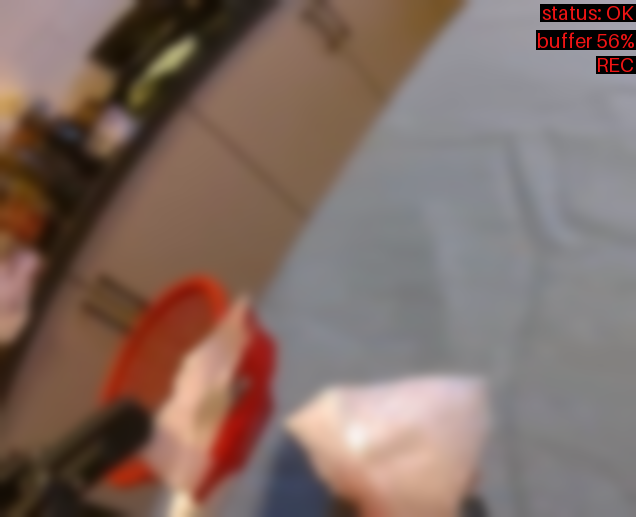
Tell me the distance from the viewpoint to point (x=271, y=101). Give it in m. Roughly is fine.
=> 1.06m.
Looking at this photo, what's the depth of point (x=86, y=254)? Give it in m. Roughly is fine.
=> 0.85m.
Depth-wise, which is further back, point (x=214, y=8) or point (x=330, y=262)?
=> Point (x=214, y=8).
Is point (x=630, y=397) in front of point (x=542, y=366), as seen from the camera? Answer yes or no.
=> Yes.
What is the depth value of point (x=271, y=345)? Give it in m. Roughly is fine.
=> 0.22m.
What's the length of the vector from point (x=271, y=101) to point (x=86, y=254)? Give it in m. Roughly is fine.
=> 0.50m.
